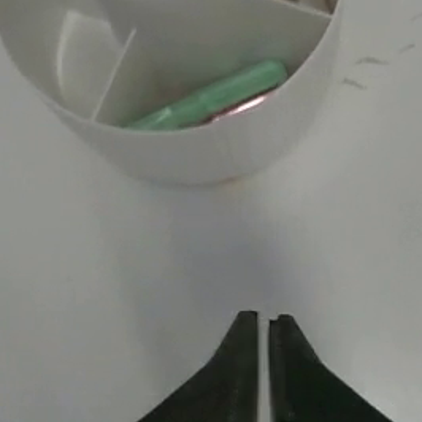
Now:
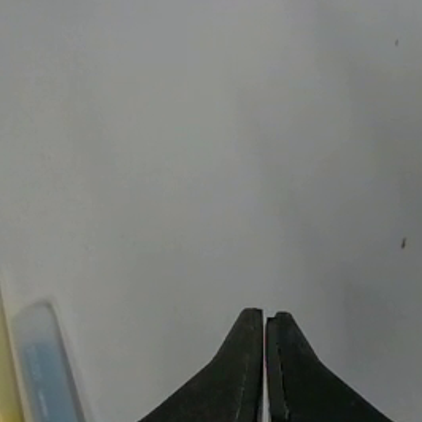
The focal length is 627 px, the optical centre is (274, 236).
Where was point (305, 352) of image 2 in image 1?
on the gripper
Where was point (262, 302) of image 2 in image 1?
out of view
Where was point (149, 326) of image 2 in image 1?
out of view
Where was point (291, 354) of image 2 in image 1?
on the gripper
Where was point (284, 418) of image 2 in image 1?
on the gripper
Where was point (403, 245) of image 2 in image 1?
out of view
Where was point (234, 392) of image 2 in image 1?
on the gripper
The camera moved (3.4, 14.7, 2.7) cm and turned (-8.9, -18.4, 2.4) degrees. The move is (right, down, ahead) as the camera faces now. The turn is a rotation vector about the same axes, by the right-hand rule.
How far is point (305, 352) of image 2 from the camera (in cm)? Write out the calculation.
Same point in image 1: it moves with the camera, so can't triangulate
Depth ≈ 11.4 cm
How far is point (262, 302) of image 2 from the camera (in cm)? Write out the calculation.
Same point in image 1: out of view, so can't triangulate
Depth ≈ 28.7 cm
